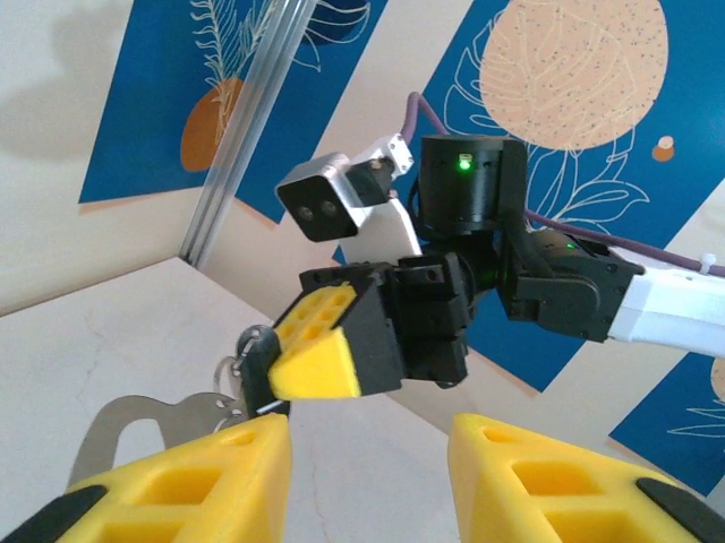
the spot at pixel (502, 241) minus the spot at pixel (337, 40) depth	-380mm
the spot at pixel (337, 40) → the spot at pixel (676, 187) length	539mm
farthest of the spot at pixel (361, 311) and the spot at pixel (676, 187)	the spot at pixel (676, 187)
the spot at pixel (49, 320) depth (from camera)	528mm
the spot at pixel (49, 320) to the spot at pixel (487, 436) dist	601mm
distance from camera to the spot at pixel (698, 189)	606mm
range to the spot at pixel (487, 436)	79mm
